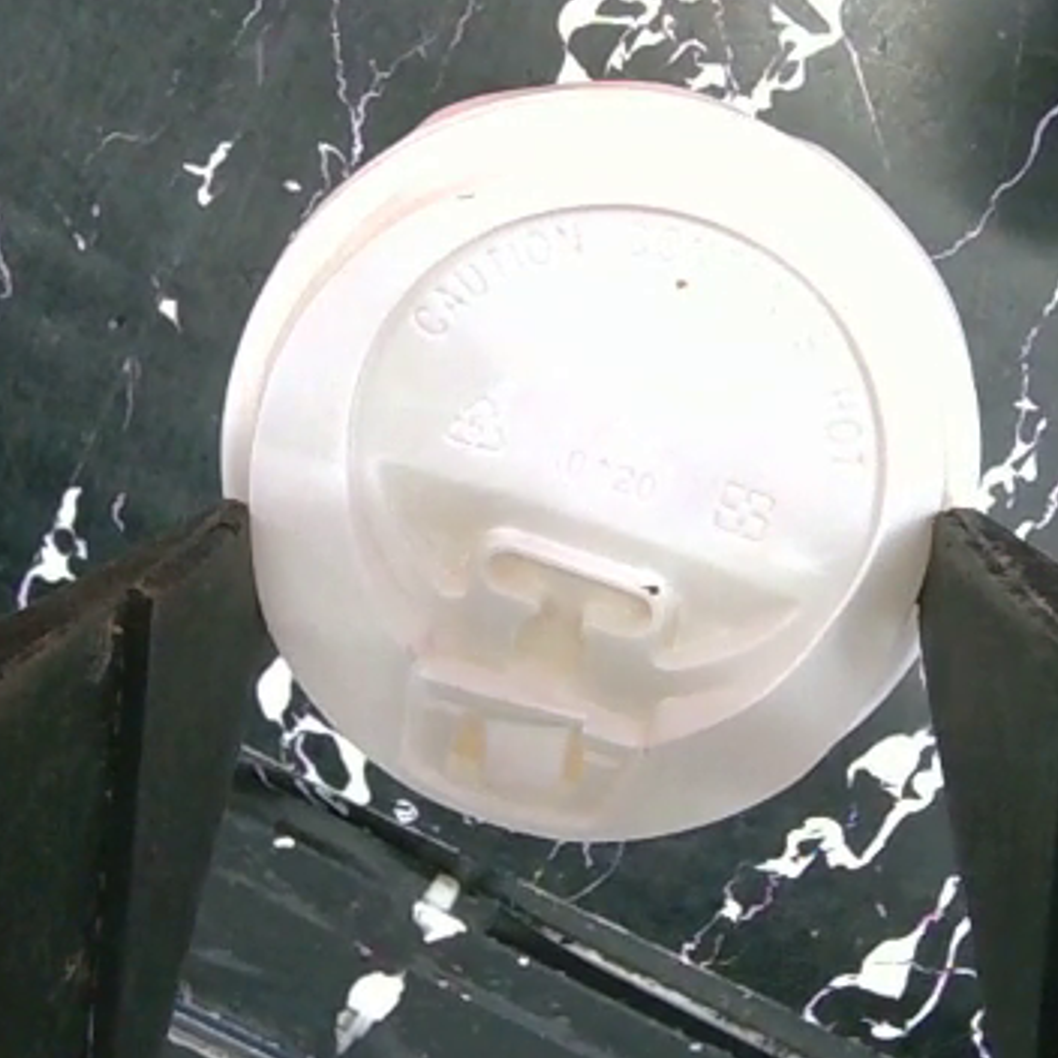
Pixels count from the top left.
To grasp the white-lidded cup, the gripper must open about 8 centimetres.
The camera is separated from the white-lidded cup by 14 centimetres.
